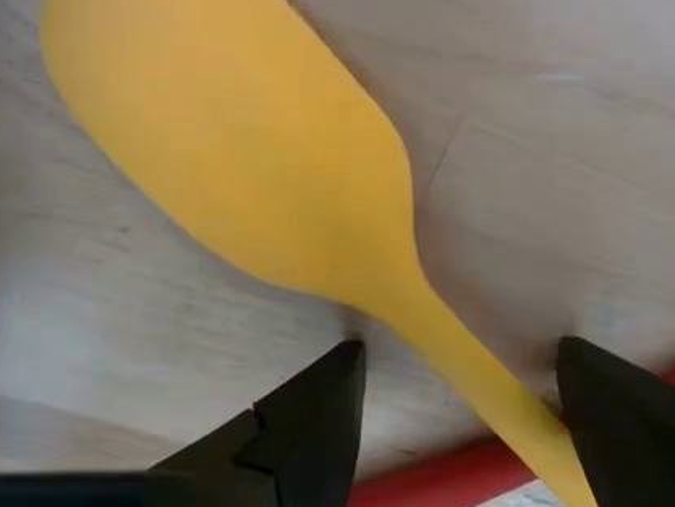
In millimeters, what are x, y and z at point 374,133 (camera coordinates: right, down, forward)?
(6, -18, 80)

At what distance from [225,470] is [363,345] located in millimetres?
46

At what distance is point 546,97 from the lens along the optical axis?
0.075 meters

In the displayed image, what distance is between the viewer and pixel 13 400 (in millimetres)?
119

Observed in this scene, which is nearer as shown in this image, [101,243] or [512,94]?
[512,94]

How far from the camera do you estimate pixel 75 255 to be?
0.328 ft

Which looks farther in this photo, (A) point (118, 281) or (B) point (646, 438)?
(A) point (118, 281)

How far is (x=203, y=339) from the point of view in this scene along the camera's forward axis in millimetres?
104

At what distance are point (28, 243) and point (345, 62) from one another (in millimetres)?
66

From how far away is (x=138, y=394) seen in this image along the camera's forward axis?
0.372ft

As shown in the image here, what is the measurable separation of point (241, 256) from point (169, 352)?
29mm

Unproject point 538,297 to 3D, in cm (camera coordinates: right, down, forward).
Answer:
(3.6, 0.8, 9.0)

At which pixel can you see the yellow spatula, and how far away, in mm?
(233,148), 83 mm

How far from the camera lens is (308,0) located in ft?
0.244

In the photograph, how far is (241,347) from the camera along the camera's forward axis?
10.4 centimetres

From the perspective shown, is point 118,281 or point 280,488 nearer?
point 280,488

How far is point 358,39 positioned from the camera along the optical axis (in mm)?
76

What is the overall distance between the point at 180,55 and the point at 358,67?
0.025 m
